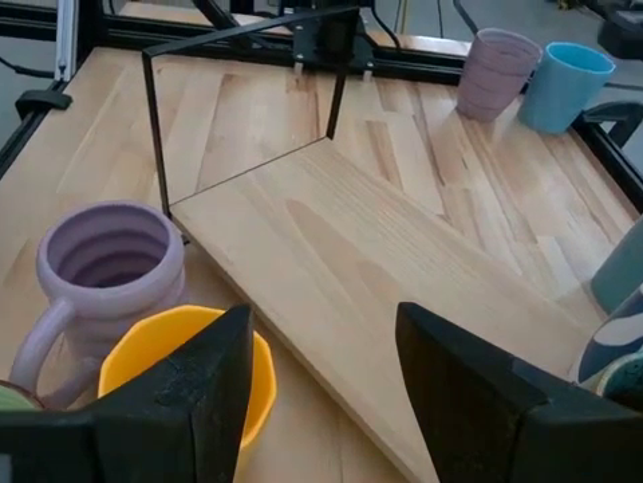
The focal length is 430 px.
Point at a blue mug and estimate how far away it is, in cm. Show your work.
Pixel: (576, 69)
Edges: (547, 131), (584, 47)
Span in pixels = √((584 - 547)² + (131 - 47)²) = 92 px
Real span ≈ 12.7 cm
Distance from the camera = focal length · real span / span in pixels = 430 · 12.7 / 92 = 59.4 cm
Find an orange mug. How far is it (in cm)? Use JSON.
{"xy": [156, 336], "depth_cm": 24.8}
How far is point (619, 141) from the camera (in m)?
0.659
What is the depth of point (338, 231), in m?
0.382
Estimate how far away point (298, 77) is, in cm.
66.5
